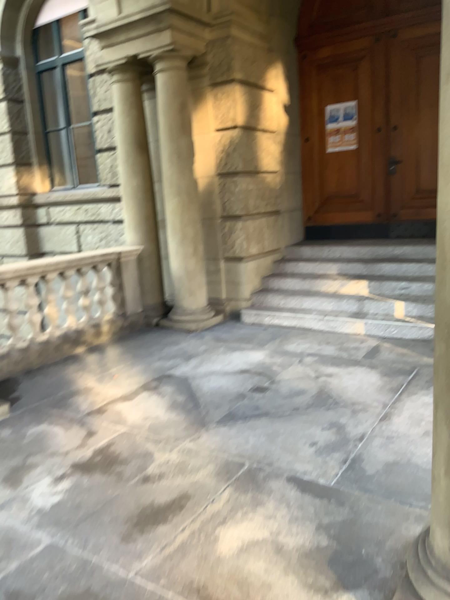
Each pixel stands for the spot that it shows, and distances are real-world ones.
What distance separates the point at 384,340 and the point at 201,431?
7.91 feet

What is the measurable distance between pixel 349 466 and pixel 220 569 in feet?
3.29

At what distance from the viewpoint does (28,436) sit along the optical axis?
133 inches

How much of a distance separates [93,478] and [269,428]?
1.13 meters

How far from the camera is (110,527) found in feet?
7.79

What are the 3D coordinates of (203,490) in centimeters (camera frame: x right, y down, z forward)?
(-11, 103, 262)

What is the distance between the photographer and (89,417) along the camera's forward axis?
11.8ft

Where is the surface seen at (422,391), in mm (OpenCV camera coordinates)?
(1440, 713, 3648)

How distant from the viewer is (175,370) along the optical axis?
14.7 ft

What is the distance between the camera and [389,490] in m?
2.50

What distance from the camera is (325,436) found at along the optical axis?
311cm

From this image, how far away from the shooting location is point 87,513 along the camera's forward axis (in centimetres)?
250

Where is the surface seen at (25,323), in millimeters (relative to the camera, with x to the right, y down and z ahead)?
(-1975, 299, 4996)

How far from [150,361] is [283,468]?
90.2 inches

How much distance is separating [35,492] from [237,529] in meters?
1.16

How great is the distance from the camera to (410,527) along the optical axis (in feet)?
7.26

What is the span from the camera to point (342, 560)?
6.77 ft
